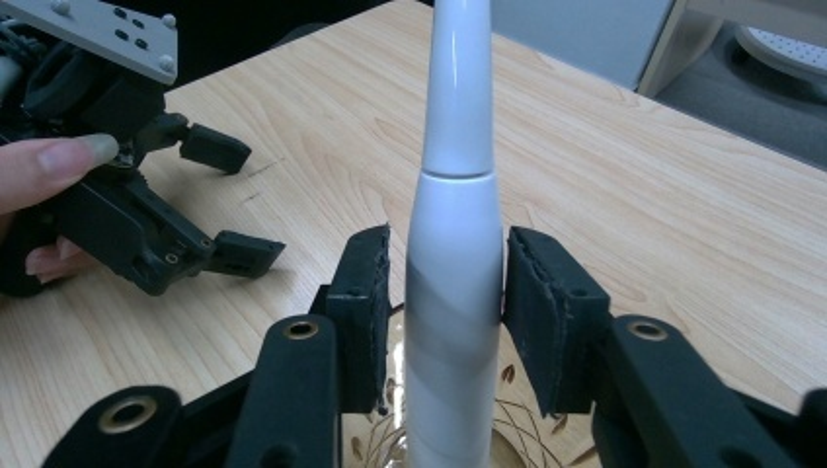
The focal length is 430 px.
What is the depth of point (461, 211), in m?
0.085
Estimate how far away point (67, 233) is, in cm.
18.3
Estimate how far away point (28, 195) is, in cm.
16.3
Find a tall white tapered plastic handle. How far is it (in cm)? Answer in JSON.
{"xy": [455, 236], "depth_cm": 8.5}
